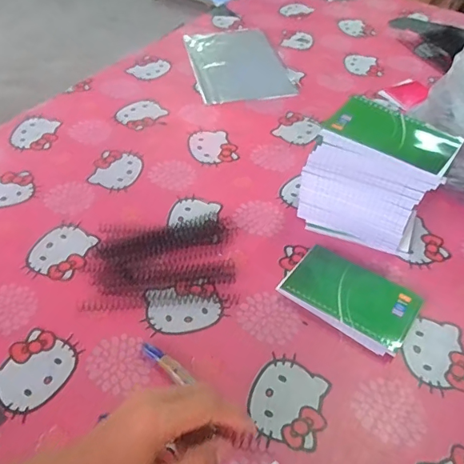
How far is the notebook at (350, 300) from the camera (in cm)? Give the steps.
Endpoints: (295, 265), (408, 332)
Physical size ≈ 14.5 cm
Size in pixels = √((408 - 295)² + (332 - 265)²) = 131 px
Focal length ≈ 460 px
Distance = focal length × physical size / size in pixels = 460 × 14.5 / 131 = 50.9 cm
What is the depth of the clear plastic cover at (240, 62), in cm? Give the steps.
Endpoints: (183, 36), (297, 93)
Physical size ≈ 24.4 cm
Size in pixels = √((297 - 183)² + (93 - 36)²) = 127 px
Distance = focal length × physical size / size in pixels = 460 × 24.4 / 127 = 88.4 cm
